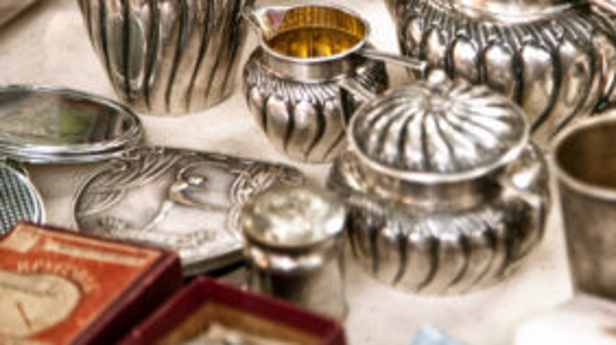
Is the silver teapot at <523, 5> out past 30 centimeters from the camera? Answer yes or no. Yes.
Is the round silver lid at <440, 129> out past 100 centimeters from the camera? Answer yes or no. No.
Is the surface at <501, 160> out past 30 centimeters from the camera? Answer yes or no. Yes.
Is the surface at <158, 177> out past 30 centimeters from the camera? Answer yes or no. Yes.
Is the surface at <68, 125> out past 130 centimeters from the camera? Answer yes or no. No.
Is the surface at <175, 38> out past 150 centimeters from the camera? Answer yes or no. No.
The silver teapot at <523, 5> from the round silver lid at <440, 129>, distance? Tell me briefly. Around 8.4 centimeters.
